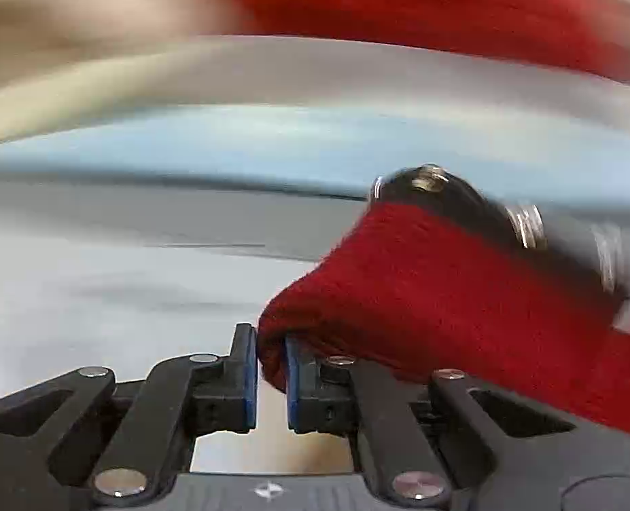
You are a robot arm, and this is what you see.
[INFO] depth at pixel <345, 58>: 55.9 cm
[INFO] pixel <13, 303> camera range: 37.3 cm
[INFO] pixel <162, 352> depth estimate: 34.9 cm
[INFO] pixel <435, 80> depth: 57.0 cm
[INFO] lens-to-pixel <392, 507> distance: 6.0 cm
[INFO] pixel <200, 328> distance from pixel <392, 507>: 32.2 cm
